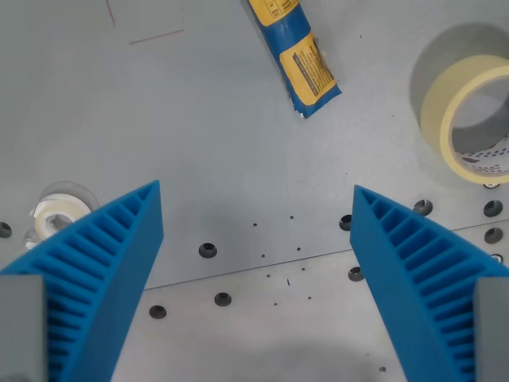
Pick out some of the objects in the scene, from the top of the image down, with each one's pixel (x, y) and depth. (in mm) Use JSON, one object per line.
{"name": "blue yellow packet", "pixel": [284, 25], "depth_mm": 358}
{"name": "beige masking tape roll", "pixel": [441, 103], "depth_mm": 381}
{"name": "clear tape roll", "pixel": [70, 207], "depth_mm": 447}

